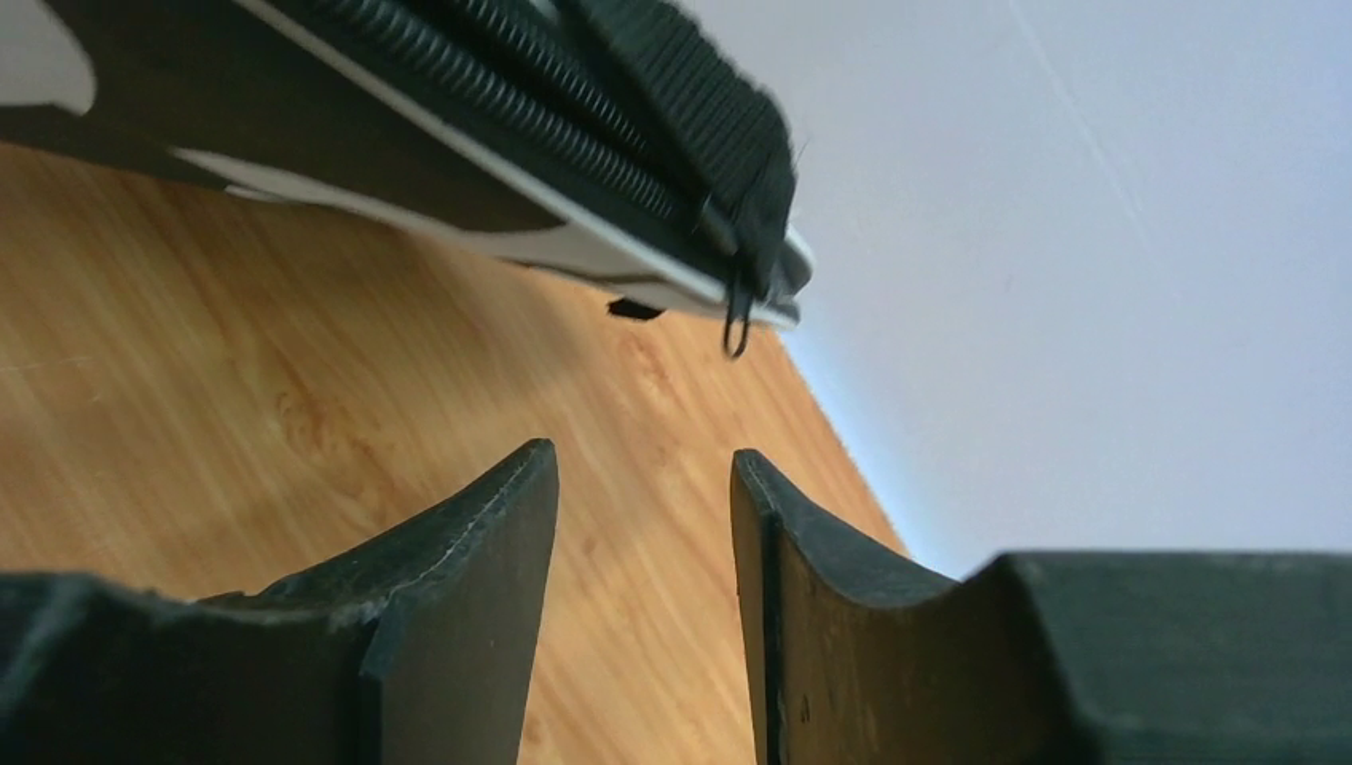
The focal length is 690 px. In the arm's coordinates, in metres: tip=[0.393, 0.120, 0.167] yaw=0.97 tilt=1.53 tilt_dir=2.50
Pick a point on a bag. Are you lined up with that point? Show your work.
Bag: pixel (547, 131)
Going straight down, the gripper lands at: (349, 612)
Offset right in the picture ≈ -0.058 m, after correcting for the viewing angle (in raw pixels, the point is right of the landing spot)
Offset up in the picture ≈ 0.015 m
Picture right, in the arm's axes = (cos(yaw), sin(yaw)) = (cos(0.97), sin(0.97)) = (0.565, 0.825)
Picture up, in the arm's axes = (-sin(yaw), cos(yaw)) = (-0.825, 0.565)
Move = offset right × picture right + offset up × picture up = -0.058 × (0.565, 0.825) + 0.015 × (-0.825, 0.565) = (-0.045, -0.039) m
New position = tip + move = (0.393, 0.120) + (-0.045, -0.039) = (0.348, 0.081) m
Length of the move = √((-0.045)² + (-0.039)²) = 0.060 m
Lined up (within 0.02 m)? 0.060 ≥ 0.02, so no
